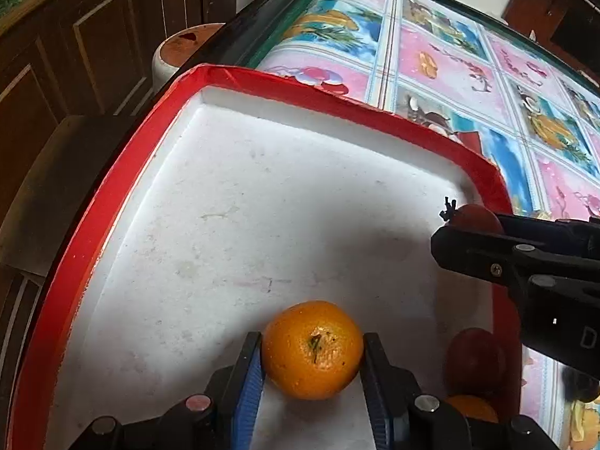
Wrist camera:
1. Is the orange at (311, 344) narrow enough for the jaws at an opening of 50 millimeters?
yes
2. For the orange at (311, 344) to reach the red-rimmed white tray at (258, 193), which vertical direction in the image does it need to move?
up
3. To end up at the orange at (311, 344), does the red-rimmed white tray at (258, 193) have to move farther from the camera or closer to it?
closer
